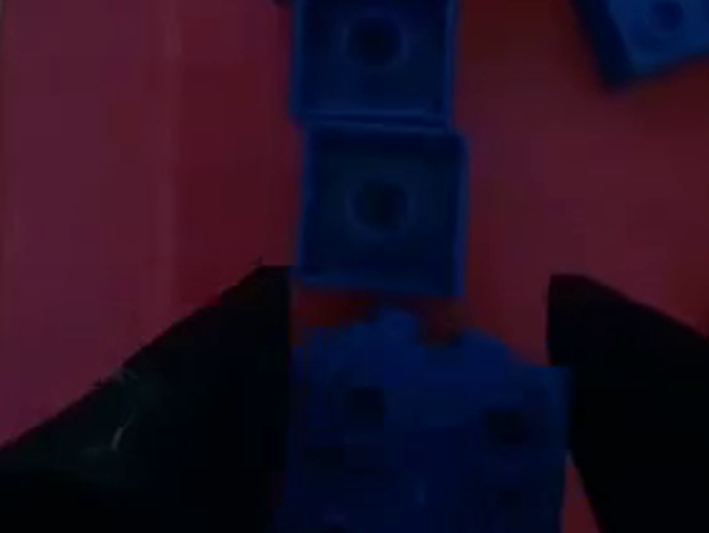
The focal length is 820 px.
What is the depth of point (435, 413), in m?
0.089
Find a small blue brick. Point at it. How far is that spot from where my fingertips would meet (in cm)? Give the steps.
Where the fingertips would meet: pixel (429, 296), depth ≈ 10.9 cm
Small blue brick: pixel (374, 13), depth ≈ 16.8 cm
Ahead = object depth - fingertip depth = 16.8 - 10.9 = 5.9 cm
Right of the fingertips ≈ -0.5 cm
Down from the fingertips ≈ -4.8 cm
Straight-line distance = √(ahead² + right² + down²) = √(5.9² + (-0.5)² + (-4.8)²) = 7.6 cm
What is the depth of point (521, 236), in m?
0.179
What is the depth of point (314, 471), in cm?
8.9
